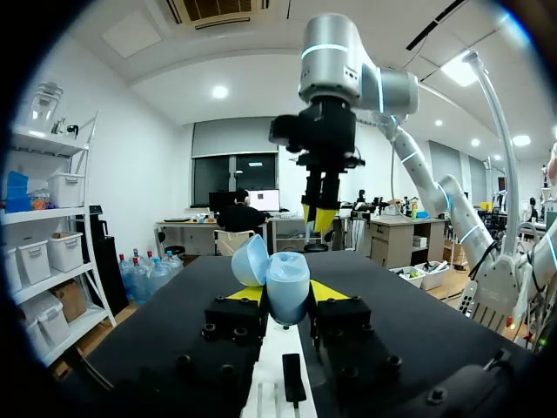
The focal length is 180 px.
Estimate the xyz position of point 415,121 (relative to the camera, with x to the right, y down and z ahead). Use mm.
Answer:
(2252, -1601, 2335)

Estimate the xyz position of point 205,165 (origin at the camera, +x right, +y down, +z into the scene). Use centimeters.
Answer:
(-148.2, -85.4, 303.8)

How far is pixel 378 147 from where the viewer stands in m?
2.845

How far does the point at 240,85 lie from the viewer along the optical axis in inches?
74.95

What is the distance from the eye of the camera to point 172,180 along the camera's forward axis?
270.5 centimetres

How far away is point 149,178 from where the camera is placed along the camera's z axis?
2045mm

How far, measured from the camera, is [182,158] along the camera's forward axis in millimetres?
2880

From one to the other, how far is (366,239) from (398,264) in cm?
53.8

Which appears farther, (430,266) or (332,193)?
(430,266)

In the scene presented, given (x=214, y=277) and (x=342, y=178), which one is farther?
(x=342, y=178)

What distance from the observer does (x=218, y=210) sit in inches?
100.87

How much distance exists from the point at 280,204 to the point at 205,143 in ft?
5.841

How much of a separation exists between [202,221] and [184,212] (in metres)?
0.963

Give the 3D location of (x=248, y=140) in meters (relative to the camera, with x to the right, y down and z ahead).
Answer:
(-0.676, -1.260, 2.986)

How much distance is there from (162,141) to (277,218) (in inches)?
87.90

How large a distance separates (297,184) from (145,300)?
2.679 m

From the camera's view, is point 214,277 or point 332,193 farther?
point 214,277

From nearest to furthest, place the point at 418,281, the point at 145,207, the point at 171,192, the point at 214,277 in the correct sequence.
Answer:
1. the point at 214,277
2. the point at 418,281
3. the point at 145,207
4. the point at 171,192

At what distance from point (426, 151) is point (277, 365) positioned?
169.08 inches

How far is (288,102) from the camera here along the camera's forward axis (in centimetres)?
241.4

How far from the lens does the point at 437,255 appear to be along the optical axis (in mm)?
1701

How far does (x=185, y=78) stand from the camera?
1509mm

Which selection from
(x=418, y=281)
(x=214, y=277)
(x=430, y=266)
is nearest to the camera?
(x=214, y=277)
